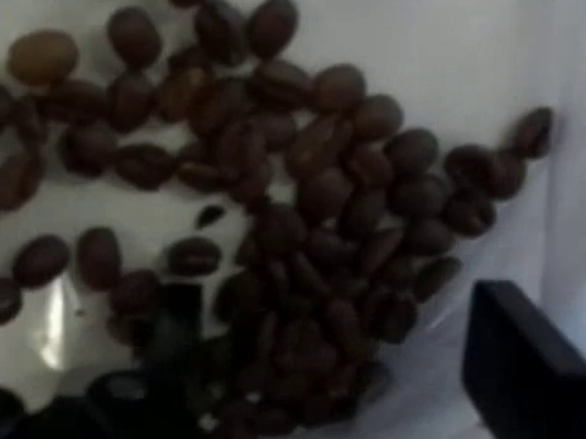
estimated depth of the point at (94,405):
11.6 centimeters
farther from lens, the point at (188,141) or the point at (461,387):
the point at (461,387)
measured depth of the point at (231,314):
17.0 centimeters
